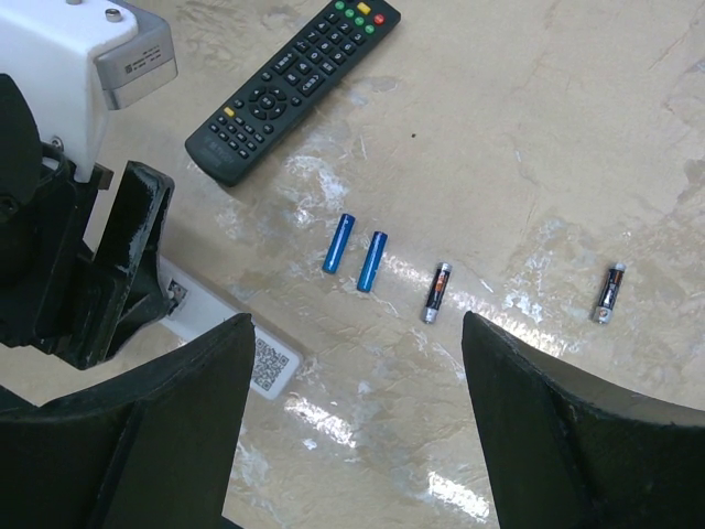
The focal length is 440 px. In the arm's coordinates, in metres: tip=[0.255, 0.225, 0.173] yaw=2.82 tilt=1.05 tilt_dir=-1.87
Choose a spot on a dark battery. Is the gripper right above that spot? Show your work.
Dark battery: pixel (615, 276)
Going straight down, the gripper lands at: (370, 336)
Gap right in the picture ~ 0.171 m
Gap up in the picture ~ 0.040 m
Picture right, in the arm's axes = (cos(yaw), sin(yaw)) = (cos(2.82), sin(2.82)) = (-0.949, 0.316)
Picture up, in the arm's axes = (-sin(yaw), cos(yaw)) = (-0.316, -0.949)
Move = gap right * picture right + gap up * picture up = 0.171 * (-0.949, 0.316) + 0.040 * (-0.316, -0.949) = (-0.175, 0.016) m
Target = tip + move = (0.255, 0.225) + (-0.175, 0.016) = (0.080, 0.241) m
Distance to move = sqrt((-0.175)**2 + 0.016**2) = 0.176 m
Lined up (within 0.02 m)? 0.176 >= 0.02, so no
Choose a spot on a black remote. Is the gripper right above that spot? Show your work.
Black remote: pixel (284, 90)
Going straight down, the gripper lands at: (370, 336)
Gap right in the picture ~ -0.059 m
Gap up in the picture ~ 0.172 m
Picture right, in the arm's axes = (cos(yaw), sin(yaw)) = (cos(2.82), sin(2.82)) = (-0.949, 0.316)
Picture up, in the arm's axes = (-sin(yaw), cos(yaw)) = (-0.316, -0.949)
Move = gap right * picture right + gap up * picture up = -0.059 * (-0.949, 0.316) + 0.172 * (-0.316, -0.949) = (0.002, -0.182) m
Target = tip + move = (0.255, 0.225) + (0.002, -0.182) = (0.257, 0.043) m
Distance to move = sqrt(0.002**2 + (-0.182)**2) = 0.182 m
Lined up (within 0.02 m)? 0.182 >= 0.02, so no
